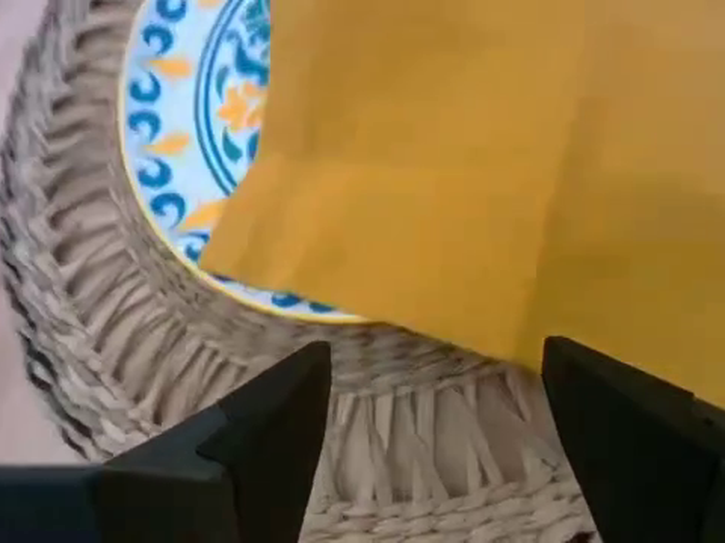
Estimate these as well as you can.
depth check: the spot at x=565, y=394 vs the spot at x=564, y=487, which is farther Answer: The spot at x=564, y=487.
For my depth test, please say which of the spot at x=153, y=432 and the spot at x=538, y=394 is the farther object. Answer: The spot at x=153, y=432.
What's the depth to the spot at x=323, y=153? Roughly is fine. Say it as you would aloud. Answer: Eighteen centimetres.
Where along the depth axis is the spot at x=159, y=367, counting from the camera? Roughly is fine. Say it as you would aloud. Answer: Twenty centimetres.
What's the range from the camera to the spot at x=53, y=346? Roughly is fine. Say it as you would aloud. Answer: Twenty-two centimetres.
